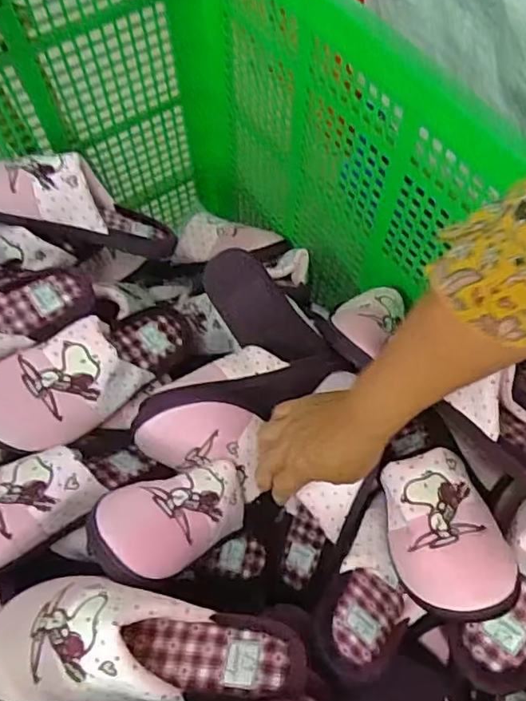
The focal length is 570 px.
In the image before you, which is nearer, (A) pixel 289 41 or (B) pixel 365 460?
(B) pixel 365 460

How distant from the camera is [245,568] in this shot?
60.7 centimetres

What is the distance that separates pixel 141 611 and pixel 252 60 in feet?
1.994

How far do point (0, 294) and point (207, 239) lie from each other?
0.332 metres

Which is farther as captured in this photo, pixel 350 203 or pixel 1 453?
pixel 350 203

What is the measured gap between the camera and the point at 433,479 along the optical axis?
50.3 cm

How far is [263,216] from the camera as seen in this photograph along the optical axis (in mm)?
884

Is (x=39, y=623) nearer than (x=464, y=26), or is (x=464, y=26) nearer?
(x=39, y=623)

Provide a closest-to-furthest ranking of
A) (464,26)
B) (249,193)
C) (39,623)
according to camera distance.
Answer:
(39,623) → (464,26) → (249,193)

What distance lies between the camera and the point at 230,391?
0.591 m

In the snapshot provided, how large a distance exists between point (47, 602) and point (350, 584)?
0.833 ft

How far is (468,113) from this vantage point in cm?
48.5

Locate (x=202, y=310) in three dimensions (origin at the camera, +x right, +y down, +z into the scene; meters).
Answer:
(-0.078, -0.050, 0.747)

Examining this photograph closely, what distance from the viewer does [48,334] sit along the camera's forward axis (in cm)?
58.4

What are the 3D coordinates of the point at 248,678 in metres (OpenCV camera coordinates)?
(-0.010, 0.237, 0.403)

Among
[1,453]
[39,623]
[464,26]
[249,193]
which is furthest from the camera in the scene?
[249,193]

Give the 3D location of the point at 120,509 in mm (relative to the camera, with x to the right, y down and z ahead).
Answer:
(-119, 134, 477)

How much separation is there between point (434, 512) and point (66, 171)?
1.737ft

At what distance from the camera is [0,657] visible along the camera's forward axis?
419mm

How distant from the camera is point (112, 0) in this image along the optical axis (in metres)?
0.648

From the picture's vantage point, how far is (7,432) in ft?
1.780

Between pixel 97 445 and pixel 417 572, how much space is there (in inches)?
14.14

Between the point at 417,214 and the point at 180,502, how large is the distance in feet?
1.231
